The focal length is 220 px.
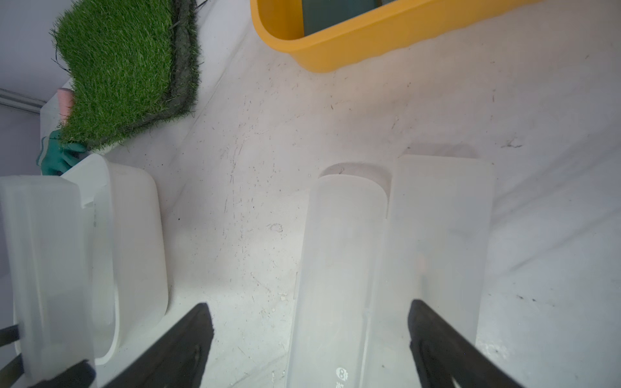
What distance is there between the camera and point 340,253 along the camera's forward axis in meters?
0.217

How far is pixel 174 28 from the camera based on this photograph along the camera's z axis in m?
0.327

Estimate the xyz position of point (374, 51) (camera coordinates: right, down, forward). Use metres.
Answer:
(0.061, -0.116, 0.196)

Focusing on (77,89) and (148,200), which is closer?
(148,200)

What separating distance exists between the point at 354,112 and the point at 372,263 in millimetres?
139

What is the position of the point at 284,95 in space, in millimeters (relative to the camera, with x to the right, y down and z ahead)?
(-26, -103, 257)

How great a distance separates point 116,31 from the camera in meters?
0.372

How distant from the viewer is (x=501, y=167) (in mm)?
168

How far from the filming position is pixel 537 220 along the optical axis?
0.157 m

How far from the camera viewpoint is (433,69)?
7.55 inches

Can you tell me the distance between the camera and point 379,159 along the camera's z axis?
0.678 feet

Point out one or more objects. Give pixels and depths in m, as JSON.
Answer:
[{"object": "box", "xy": [135, 235], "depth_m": 0.289}, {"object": "table", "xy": [252, 167], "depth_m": 0.270}]

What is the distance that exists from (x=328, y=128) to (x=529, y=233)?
0.181 meters

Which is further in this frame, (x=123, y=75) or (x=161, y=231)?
(x=123, y=75)

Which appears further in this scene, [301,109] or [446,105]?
[301,109]

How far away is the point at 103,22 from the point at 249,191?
1.354 ft

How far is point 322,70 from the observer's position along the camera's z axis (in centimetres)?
22.0

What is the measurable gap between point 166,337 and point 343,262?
16.5cm
